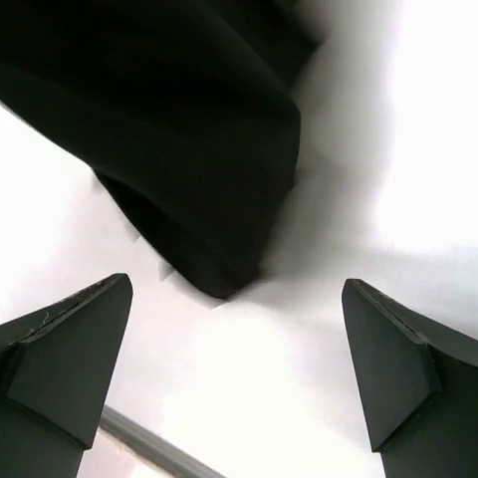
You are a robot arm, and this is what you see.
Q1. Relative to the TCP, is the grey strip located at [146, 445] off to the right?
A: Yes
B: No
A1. B

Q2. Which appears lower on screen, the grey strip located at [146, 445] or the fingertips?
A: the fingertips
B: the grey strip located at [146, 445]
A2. B

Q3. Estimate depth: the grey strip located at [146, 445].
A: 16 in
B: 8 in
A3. A

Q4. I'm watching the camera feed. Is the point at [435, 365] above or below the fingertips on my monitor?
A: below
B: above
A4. A

